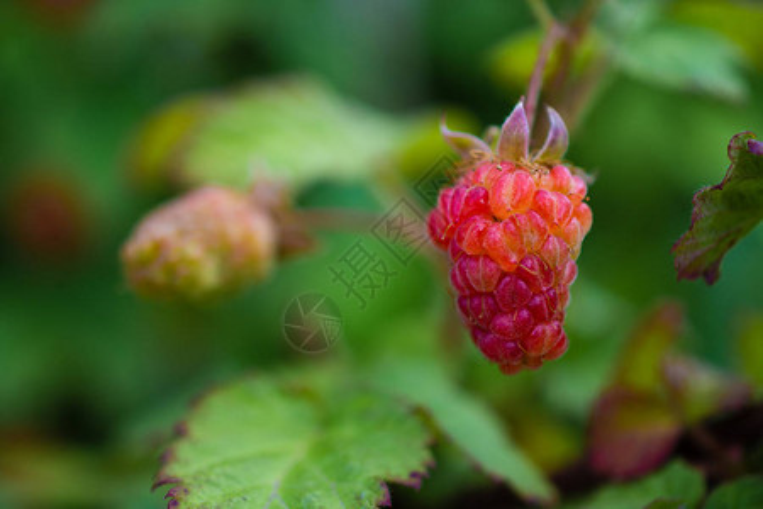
<question>Pixel (265, 197): how much farther than pixel (558, 243), in millimetres?</question>
<answer>Approx. 47 mm</answer>
<question>Let me check the distance from the fruit stem at pixel (541, 70) to pixel (265, 197). (Unit: millimetres)</question>
<answer>Approx. 52 mm</answer>
<question>The ripe red raspberry is how far from the camera, in millimetres?</question>
<answer>Approx. 141 mm</answer>
